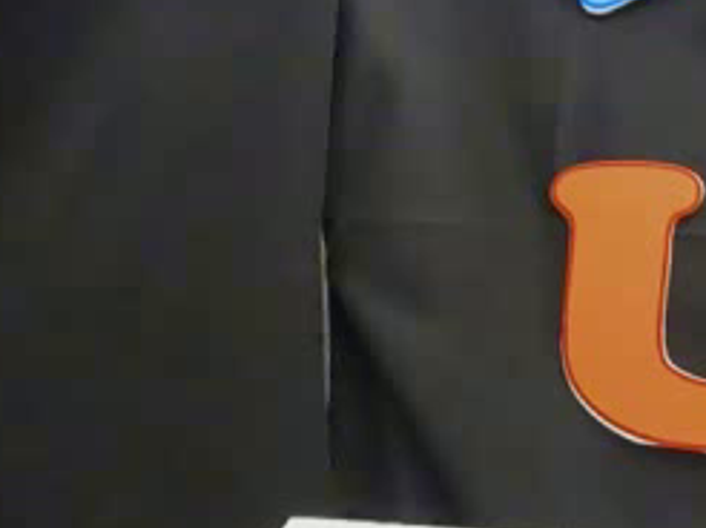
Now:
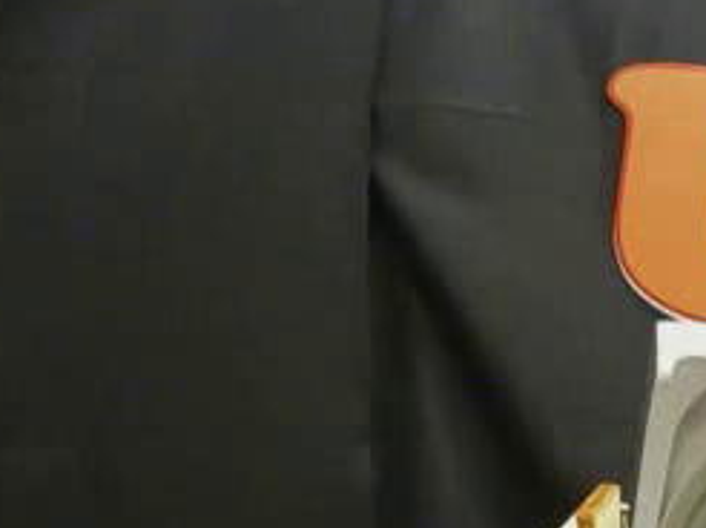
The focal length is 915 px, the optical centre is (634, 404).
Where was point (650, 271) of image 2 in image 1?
[598, 388]
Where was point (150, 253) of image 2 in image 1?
[104, 380]
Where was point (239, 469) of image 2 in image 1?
out of view
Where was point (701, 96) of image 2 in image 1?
[641, 194]
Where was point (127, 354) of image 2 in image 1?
[87, 472]
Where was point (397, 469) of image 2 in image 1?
out of view
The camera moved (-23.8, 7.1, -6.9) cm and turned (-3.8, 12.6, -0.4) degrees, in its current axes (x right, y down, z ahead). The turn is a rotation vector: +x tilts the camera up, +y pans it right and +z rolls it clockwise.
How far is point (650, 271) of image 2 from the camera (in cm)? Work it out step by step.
Same point in image 1: (598, 388)
Lens distortion: too large to triangulate
Depth by eye ≈ 90.7 cm
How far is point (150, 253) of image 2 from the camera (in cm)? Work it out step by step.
Same point in image 1: (104, 380)
Lens distortion: too large to triangulate
Depth by eye ≈ 69.8 cm
